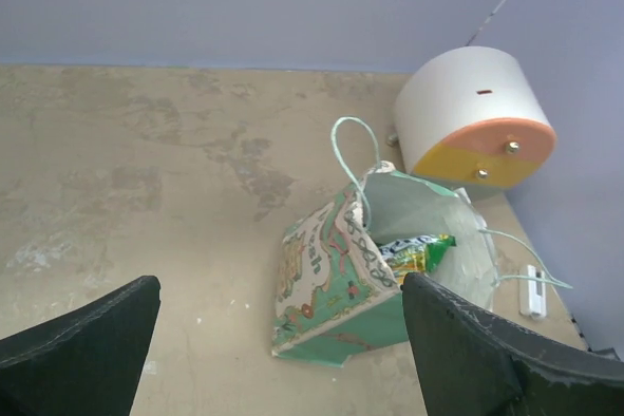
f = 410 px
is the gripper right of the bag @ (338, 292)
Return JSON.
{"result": false}
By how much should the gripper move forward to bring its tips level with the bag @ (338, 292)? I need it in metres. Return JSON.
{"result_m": 0.154}
